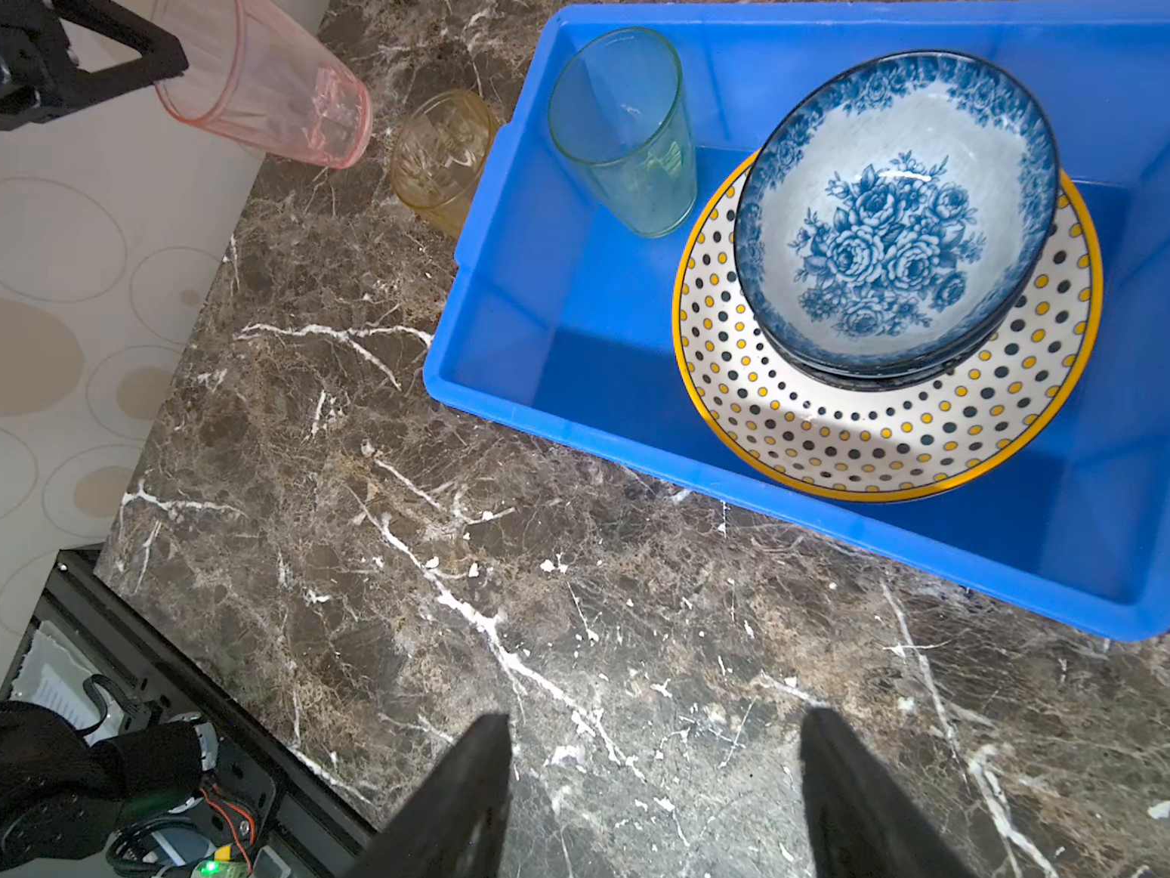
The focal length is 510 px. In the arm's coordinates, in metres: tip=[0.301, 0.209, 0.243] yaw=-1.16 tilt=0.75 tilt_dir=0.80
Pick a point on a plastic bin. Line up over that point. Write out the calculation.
Plastic bin: pixel (559, 337)
Going straight down, the gripper lands at: (778, 620)
Gap right in the picture ≈ -0.152 m
Gap up in the picture ≈ 0.190 m
Picture right, in the arm's axes = (cos(yaw), sin(yaw)) = (cos(-1.16), sin(-1.16)) = (0.399, -0.917)
Picture up, in the arm's axes = (-sin(yaw), cos(yaw)) = (0.917, 0.399)
Move = gap right × picture right + gap up × picture up = -0.152 × (0.399, -0.917) + 0.190 × (0.917, 0.399) = (0.114, 0.215) m
Target = tip + move = (0.301, 0.209) + (0.114, 0.215) = (0.415, 0.424) m
Length of the move = √(0.114² + 0.215²) = 0.243 m
Lined up before the move (within 0.02 m)? 0.243 ≥ 0.02, so no
